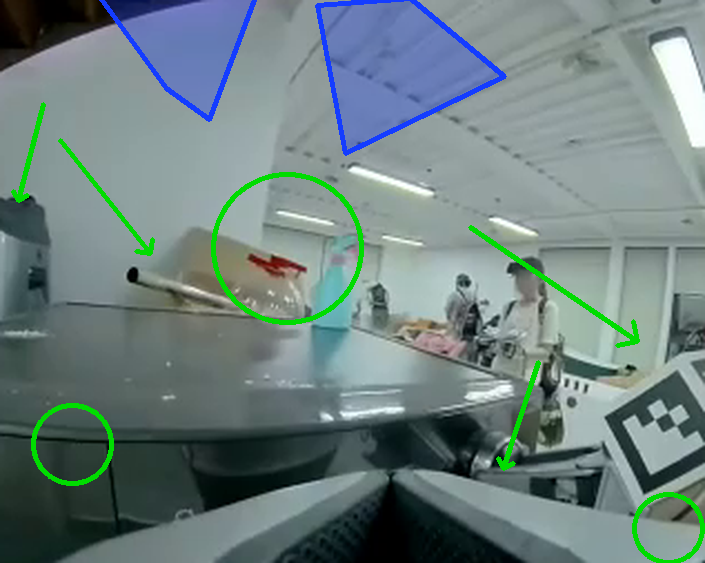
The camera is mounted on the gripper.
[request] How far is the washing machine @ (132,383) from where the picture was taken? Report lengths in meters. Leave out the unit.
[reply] 0.21
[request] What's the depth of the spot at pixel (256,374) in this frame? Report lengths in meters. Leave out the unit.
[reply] 0.27
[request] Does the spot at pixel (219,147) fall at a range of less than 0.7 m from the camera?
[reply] No.
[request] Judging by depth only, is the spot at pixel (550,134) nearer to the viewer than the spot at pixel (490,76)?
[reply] No.
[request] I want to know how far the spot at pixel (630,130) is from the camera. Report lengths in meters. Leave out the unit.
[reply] 2.20
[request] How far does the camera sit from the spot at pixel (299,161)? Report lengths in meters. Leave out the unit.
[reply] 4.34
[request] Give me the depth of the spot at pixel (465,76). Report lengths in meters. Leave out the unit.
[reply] 2.23
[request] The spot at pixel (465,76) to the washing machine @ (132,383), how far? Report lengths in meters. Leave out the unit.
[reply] 2.76
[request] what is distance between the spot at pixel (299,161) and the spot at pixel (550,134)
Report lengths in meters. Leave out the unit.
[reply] 3.01
